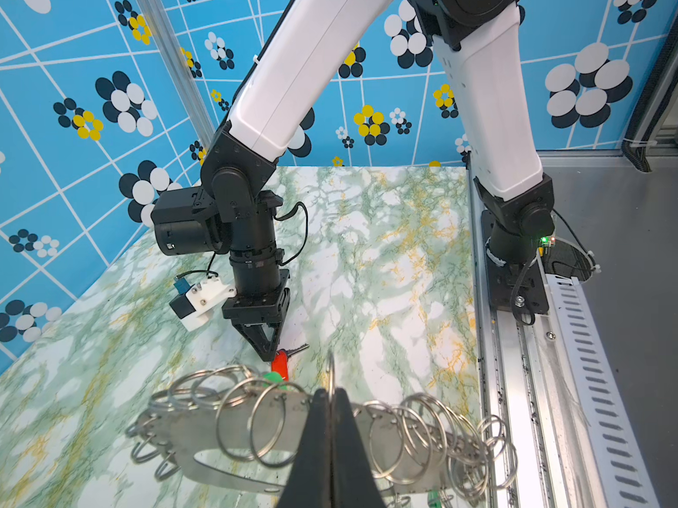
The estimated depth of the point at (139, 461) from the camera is thirty-three centimetres.
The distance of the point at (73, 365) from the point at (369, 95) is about seventy-four centimetres.
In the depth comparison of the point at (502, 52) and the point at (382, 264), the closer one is the point at (502, 52).
